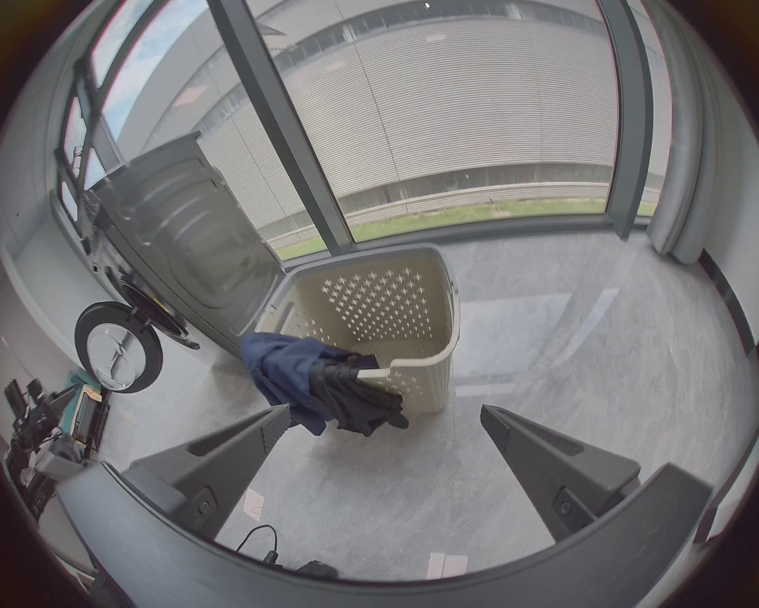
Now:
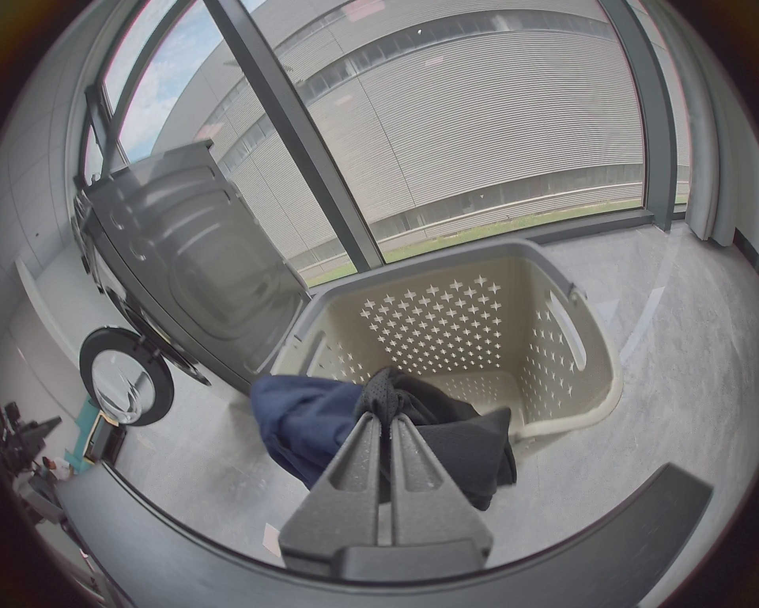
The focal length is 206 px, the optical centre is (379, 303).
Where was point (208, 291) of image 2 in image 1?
[200, 269]
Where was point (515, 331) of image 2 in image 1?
[437, 310]
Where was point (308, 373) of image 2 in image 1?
[281, 332]
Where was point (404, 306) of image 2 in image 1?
[353, 285]
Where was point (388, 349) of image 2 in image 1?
[344, 317]
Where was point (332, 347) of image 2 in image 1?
[299, 314]
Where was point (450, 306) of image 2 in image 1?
[387, 287]
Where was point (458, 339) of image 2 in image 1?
[396, 312]
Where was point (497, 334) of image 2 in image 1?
[425, 311]
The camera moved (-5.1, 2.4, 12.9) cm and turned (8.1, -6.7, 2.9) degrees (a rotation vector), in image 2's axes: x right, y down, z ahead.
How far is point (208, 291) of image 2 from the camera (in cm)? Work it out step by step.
In image 1: (200, 269)
Lens distortion: too large to triangulate
Estimated depth: about 38.1 cm
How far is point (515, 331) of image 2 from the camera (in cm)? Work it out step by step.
In image 1: (437, 310)
Lens distortion: too large to triangulate
Estimated depth: about 33.7 cm
